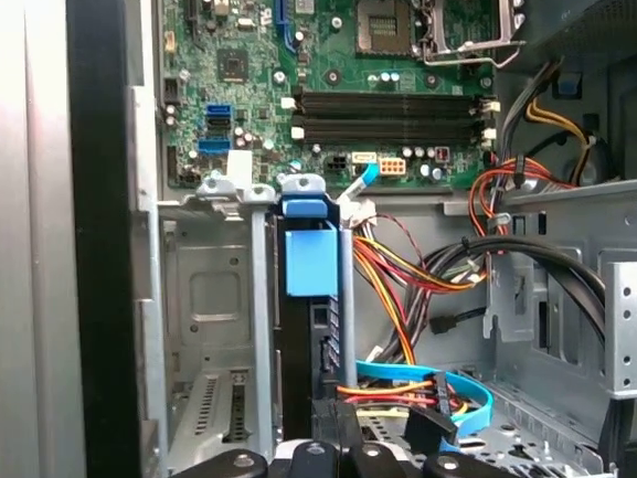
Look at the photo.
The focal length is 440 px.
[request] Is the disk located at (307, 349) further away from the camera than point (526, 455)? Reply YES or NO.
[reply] NO
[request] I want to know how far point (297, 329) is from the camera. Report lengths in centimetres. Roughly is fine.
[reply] approx. 18 centimetres
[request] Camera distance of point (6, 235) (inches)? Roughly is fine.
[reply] approx. 12 inches
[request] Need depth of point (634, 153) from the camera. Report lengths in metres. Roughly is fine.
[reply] approx. 0.34 metres
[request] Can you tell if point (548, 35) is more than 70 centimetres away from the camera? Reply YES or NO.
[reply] NO
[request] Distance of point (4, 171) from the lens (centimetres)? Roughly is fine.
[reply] approx. 30 centimetres
